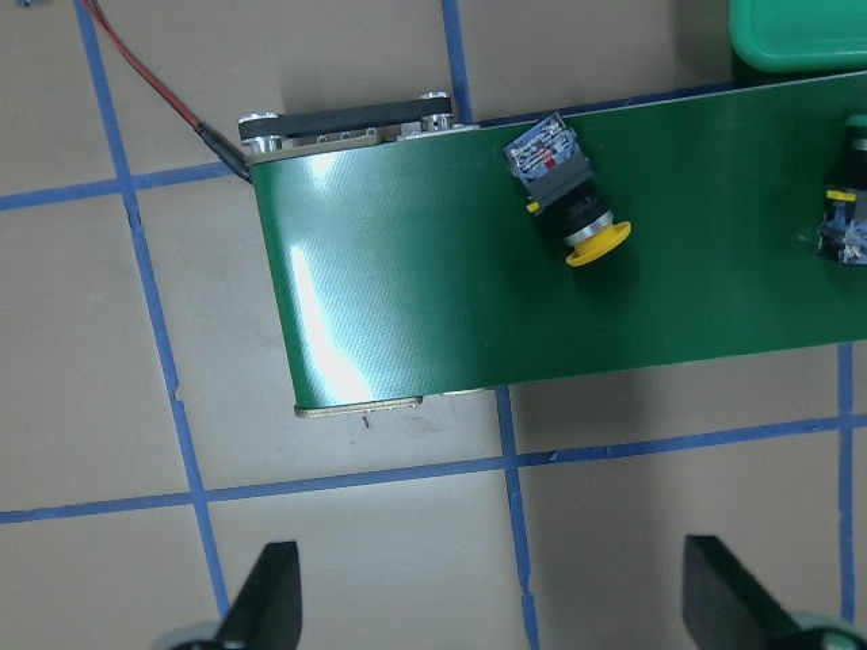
[request] Quick one: lateral offset from the jaws to the yellow-capped push-button at <566, 190>? Spell it out.
[reply] Right by five centimetres
[request] how far forward must the claw go to be level with the yellow-capped push-button at <566, 190>
Spell it out.
[reply] Eighteen centimetres
[request] As the gripper's camera sees it, which way, up or down, to aim at the yellow-capped push-button at <566, 190>?
[reply] Up
